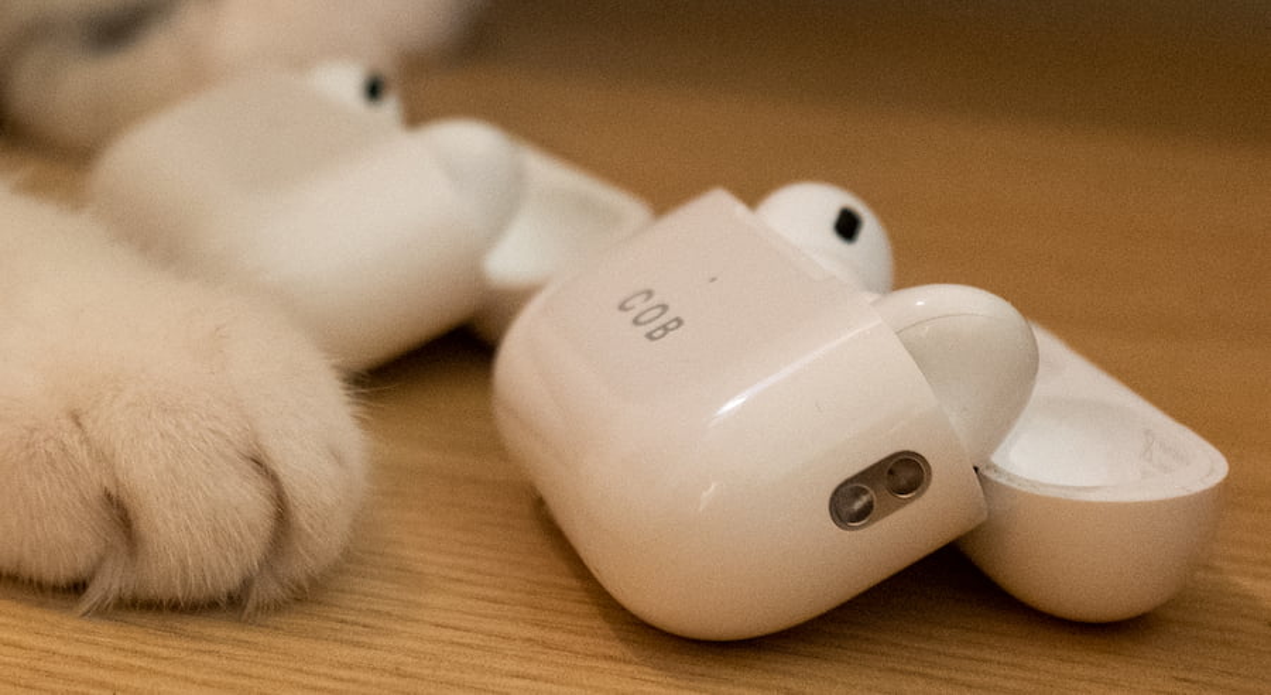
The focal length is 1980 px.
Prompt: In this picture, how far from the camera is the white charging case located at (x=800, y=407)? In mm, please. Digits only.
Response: 167

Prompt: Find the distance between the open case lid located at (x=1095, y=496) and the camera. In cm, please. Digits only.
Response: 17.1

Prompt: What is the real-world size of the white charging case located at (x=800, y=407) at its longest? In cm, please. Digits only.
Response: 6.4

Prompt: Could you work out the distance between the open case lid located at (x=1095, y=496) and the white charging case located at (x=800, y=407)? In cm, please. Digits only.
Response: 2.7

